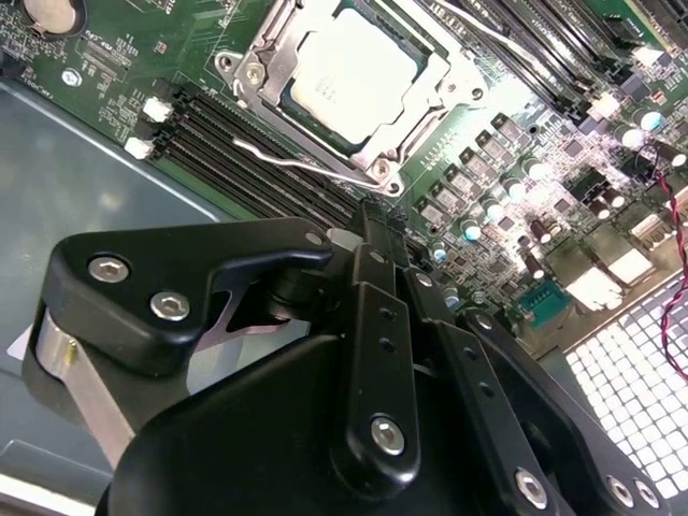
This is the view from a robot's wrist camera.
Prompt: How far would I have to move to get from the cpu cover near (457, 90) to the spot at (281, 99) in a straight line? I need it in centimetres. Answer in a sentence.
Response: Taking depth into account, the cpu cover near (457, 90) and the spot at (281, 99) are 7.5cm apart.

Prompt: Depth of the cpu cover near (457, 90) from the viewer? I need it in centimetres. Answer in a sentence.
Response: The distance from the camera to the cpu cover near (457, 90) is 18.1cm.

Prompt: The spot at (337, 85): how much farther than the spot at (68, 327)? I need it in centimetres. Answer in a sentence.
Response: The spot at (337, 85) sits deeper in the scene than the spot at (68, 327), by 10.6cm.

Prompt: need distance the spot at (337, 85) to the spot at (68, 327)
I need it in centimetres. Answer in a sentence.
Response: The estimated distance from the spot at (68, 327) to the spot at (337, 85) is 14.2cm.

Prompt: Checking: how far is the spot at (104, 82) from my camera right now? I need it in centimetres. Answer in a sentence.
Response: As far as I can tell, the spot at (104, 82) is 18.7cm from the camera.

